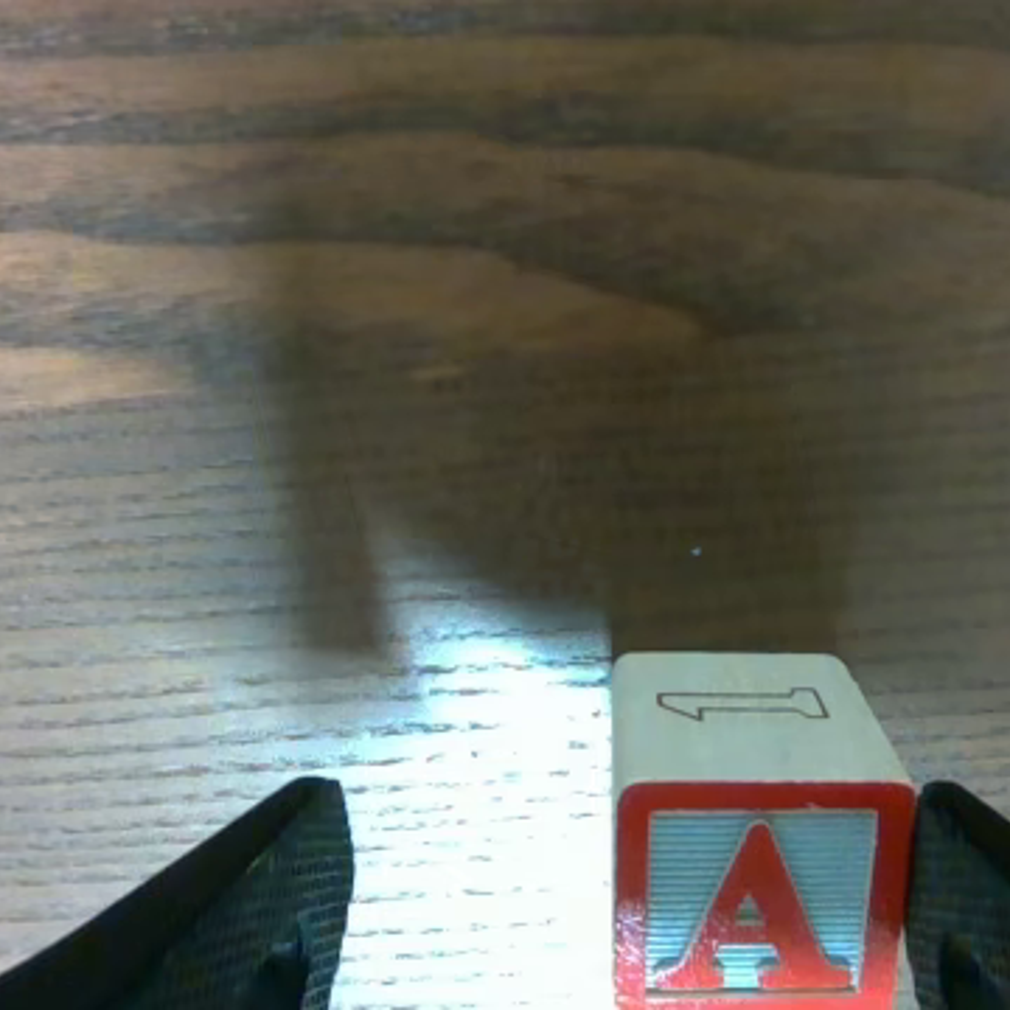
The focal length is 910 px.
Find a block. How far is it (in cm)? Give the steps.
Pixel: (764, 795)
Endpoints: (615, 831), (910, 831)
Span in the image = 910 − 615 = 295 px
True span ≈ 2.9 cm
Distance = focal length × true span ÷ span in the image = 910 × 2.9 ÷ 295 = 8.9 cm
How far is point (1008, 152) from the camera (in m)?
0.103
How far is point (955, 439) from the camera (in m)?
0.111
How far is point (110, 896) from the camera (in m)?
0.125
